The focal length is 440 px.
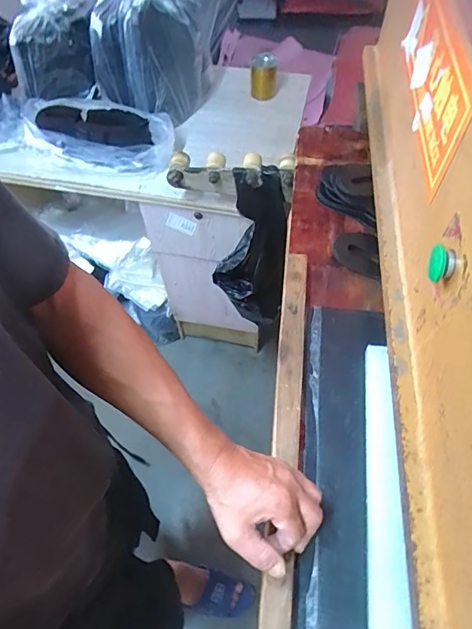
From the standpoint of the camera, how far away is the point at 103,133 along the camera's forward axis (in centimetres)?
100.3

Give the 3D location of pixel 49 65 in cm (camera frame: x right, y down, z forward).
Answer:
(-46.2, -61.5, 107.9)

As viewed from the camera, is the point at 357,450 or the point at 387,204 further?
the point at 387,204

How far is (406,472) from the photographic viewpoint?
0.465 m

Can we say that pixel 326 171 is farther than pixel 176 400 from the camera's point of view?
Yes

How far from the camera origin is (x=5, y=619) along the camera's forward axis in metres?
0.288

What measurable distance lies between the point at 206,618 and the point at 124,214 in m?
1.231

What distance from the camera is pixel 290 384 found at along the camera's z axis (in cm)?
57.6

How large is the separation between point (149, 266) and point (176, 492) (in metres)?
0.699

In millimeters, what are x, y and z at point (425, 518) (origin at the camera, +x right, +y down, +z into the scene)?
(190, 203, 436)

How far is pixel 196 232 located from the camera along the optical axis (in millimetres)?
1097

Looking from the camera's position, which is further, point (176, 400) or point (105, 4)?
point (105, 4)

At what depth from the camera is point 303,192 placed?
2.670ft

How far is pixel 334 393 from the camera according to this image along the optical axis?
587 mm

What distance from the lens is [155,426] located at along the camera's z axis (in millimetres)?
443

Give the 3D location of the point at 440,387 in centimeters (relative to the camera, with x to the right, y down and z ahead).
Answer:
(20.9, 7.4, 44.6)

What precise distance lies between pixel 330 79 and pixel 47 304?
2.021 meters

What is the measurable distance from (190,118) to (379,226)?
2.331 ft

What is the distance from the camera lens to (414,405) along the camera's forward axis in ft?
1.648

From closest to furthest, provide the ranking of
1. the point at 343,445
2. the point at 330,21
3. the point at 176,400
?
1. the point at 176,400
2. the point at 343,445
3. the point at 330,21

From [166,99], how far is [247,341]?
83.7cm

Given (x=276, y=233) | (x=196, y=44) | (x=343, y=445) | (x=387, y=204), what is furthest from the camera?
(x=196, y=44)

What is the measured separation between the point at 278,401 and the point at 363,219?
0.370 metres
